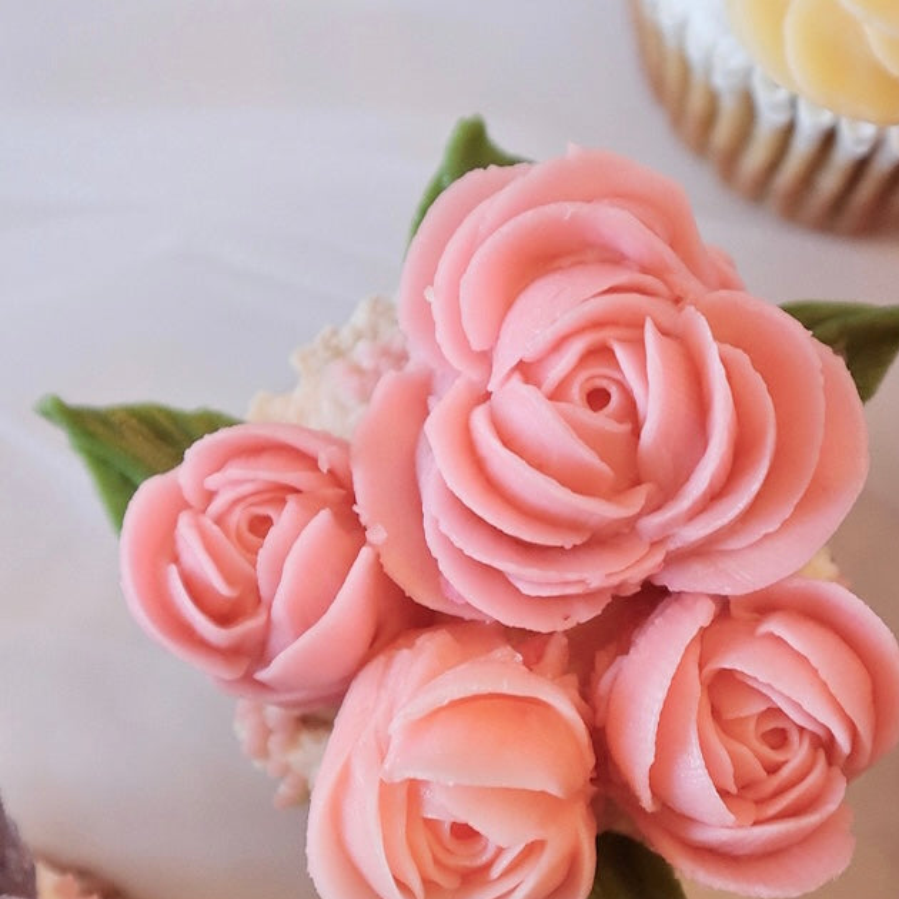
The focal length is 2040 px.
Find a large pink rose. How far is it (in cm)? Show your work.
Location: (594, 407)
Opposite edges: (410, 347), (859, 488)
Span in pixels = √((859 − 410)² + (488 − 347)²) = 471 px
Real span ≈ 4.5 cm
Distance from the camera = focal length × real span ÷ span in pixels = 2040 × 4.5 ÷ 471 = 19.5 cm
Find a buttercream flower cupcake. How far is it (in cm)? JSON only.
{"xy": [538, 577], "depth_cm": 19.2}
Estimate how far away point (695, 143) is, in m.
0.299
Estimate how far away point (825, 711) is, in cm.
19.7
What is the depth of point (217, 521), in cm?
20.0
